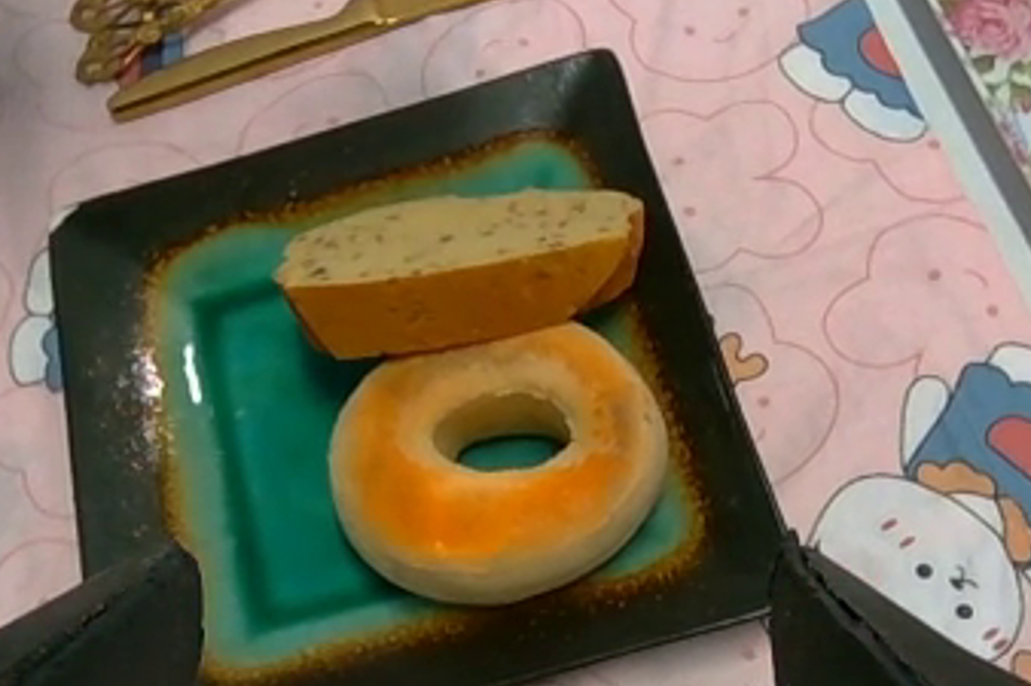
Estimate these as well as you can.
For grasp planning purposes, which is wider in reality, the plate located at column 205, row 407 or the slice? plate
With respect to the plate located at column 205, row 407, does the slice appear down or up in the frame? up
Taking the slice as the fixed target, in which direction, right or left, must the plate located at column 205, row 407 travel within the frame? right
